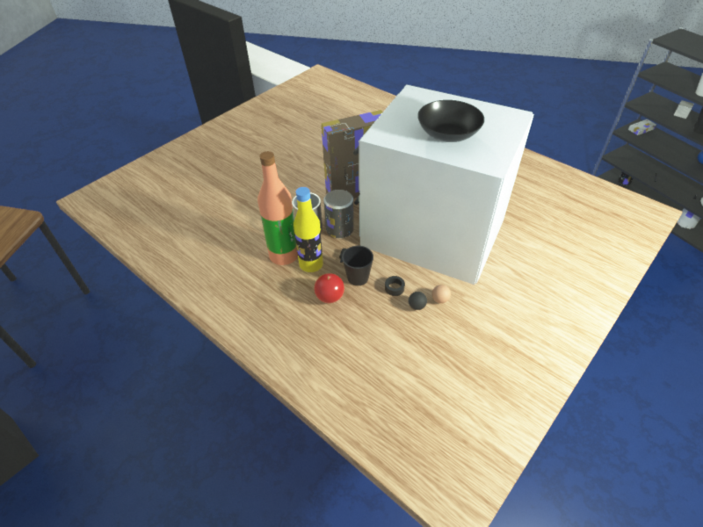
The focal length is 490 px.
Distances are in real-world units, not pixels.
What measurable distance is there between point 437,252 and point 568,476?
101.7 cm

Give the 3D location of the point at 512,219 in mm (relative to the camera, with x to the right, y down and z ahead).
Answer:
(435, -120, 1320)

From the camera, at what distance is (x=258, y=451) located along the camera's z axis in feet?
5.58

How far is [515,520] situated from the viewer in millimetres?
1538

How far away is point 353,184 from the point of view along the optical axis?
1.35 m

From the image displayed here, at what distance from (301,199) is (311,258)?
0.17 metres

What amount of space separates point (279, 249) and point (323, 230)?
16.7 centimetres

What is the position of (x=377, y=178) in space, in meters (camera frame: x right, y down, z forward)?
(0.057, -0.187, 1.077)

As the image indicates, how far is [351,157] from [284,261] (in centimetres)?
32.6

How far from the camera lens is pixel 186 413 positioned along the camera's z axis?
1799 millimetres

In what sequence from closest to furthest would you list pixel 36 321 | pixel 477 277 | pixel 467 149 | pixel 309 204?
pixel 467 149, pixel 309 204, pixel 477 277, pixel 36 321

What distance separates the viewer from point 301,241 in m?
1.13

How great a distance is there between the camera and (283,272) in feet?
3.95

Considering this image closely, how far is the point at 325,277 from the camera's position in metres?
1.11

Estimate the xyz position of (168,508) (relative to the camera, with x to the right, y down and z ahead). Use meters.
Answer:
(-0.592, 0.791, 1.580)

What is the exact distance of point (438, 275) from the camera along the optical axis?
1.19m

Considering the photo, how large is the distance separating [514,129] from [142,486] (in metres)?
1.58

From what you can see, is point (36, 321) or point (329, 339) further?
point (36, 321)

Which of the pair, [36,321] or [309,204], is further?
[36,321]

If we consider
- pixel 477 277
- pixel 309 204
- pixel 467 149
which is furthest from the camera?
pixel 477 277

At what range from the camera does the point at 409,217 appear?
1113mm

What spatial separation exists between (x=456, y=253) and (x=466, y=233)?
0.231 feet
